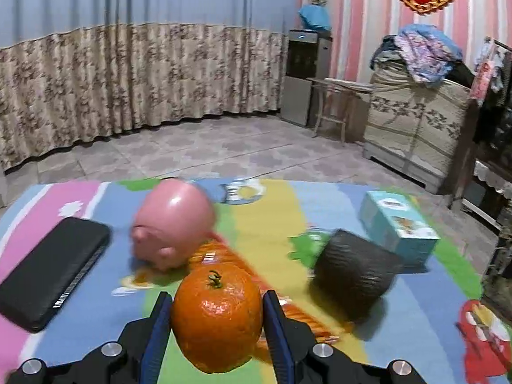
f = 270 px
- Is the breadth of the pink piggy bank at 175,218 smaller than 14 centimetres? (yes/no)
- yes
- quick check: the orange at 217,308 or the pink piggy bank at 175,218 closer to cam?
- the orange
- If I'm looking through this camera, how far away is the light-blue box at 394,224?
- That's 27.6 centimetres.
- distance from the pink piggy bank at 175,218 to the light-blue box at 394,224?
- roughly 25.1 centimetres
